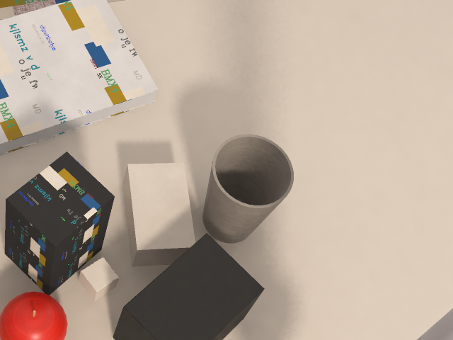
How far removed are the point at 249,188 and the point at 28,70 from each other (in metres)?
0.281

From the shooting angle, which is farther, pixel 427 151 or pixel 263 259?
pixel 427 151

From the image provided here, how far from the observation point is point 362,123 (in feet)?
3.640

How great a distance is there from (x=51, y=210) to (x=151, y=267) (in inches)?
6.65

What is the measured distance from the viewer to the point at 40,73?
1011 mm

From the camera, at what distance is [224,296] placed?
0.860 metres

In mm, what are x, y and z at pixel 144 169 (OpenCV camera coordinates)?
(-87, 0, 960)

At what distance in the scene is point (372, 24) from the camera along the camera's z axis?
1.192 meters

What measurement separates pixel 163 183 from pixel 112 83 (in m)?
0.147

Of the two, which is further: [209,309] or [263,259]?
[263,259]

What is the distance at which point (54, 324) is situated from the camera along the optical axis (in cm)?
84.7

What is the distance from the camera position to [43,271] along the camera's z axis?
875mm

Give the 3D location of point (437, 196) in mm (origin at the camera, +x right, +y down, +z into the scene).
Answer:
(253, 32, 1081)

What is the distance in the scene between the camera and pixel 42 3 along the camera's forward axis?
6.700 ft

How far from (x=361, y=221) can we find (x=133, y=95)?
0.300m

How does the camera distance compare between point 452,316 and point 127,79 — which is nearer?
point 452,316

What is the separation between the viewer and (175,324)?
0.836 metres
